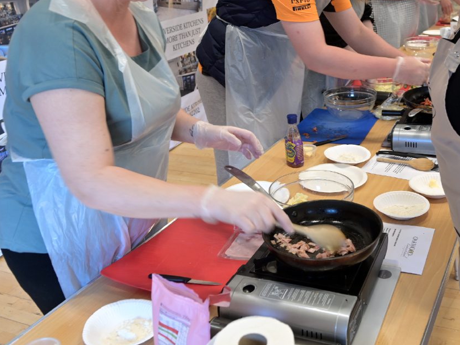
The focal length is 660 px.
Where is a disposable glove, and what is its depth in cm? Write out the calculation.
Position in the image: (242, 210)
Edges: (199, 201), (291, 221)
Apparent span = √((291 - 199)² + (221 - 201)²) = 94 px
True span ≈ 18.5 cm
Distance = focal length × true span / apparent span = 660 × 18.5 / 94 = 129.9 cm
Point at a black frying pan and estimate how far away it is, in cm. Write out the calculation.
Position in the image: (338, 216)
Edges: (264, 241), (381, 224)
Apparent span = √((381 - 264)² + (241 - 224)²) = 118 px
True span ≈ 26.1 cm
Distance = focal length × true span / apparent span = 660 × 26.1 / 118 = 146.0 cm
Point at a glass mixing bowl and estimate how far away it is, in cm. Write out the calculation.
Position in the image: (313, 186)
Edges: (269, 187), (354, 185)
Apparent span = √((354 - 269)² + (187 - 185)²) = 85 px
True span ≈ 22.6 cm
Distance = focal length × true span / apparent span = 660 × 22.6 / 85 = 175.5 cm
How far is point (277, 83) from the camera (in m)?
2.595
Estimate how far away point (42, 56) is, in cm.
131.8
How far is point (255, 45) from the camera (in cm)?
247.9
